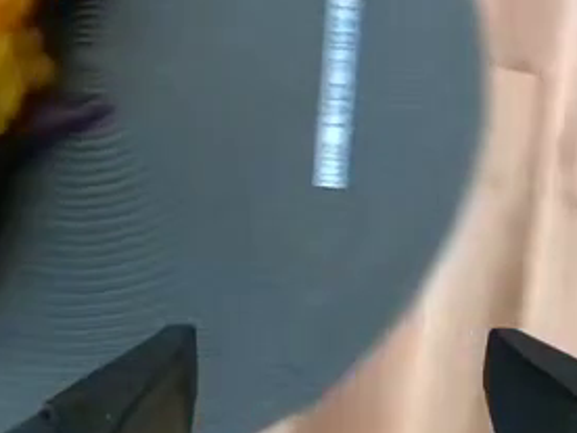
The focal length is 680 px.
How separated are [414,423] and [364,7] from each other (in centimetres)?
19.4

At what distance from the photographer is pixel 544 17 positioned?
0.33 m

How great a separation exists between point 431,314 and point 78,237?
158 mm

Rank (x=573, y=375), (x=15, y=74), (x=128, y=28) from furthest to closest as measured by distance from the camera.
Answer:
(x=128, y=28), (x=15, y=74), (x=573, y=375)

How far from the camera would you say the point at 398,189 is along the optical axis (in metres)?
0.30

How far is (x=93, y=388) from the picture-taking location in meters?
0.08

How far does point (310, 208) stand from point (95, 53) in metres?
0.13

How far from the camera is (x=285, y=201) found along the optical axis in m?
0.30

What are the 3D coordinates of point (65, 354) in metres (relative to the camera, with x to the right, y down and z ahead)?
(-0.094, 0.059, 0.285)

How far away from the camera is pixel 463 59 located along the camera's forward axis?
320 mm

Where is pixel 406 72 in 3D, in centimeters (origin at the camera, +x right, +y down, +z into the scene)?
(5.5, -6.7, 31.9)

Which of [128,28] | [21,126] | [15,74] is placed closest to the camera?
[15,74]

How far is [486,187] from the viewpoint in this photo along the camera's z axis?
0.30 metres

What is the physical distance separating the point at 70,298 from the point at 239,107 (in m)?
0.11

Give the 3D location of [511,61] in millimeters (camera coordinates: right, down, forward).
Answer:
(105, -72, 320)

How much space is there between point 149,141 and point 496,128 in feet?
0.52

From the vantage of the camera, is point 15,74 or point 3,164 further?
point 3,164

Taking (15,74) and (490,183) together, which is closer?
(15,74)

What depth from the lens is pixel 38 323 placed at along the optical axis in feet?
0.95

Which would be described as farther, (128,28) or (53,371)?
(128,28)

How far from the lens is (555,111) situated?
31.2 centimetres

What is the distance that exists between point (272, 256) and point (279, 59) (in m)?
0.10

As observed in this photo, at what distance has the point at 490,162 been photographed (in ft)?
1.00
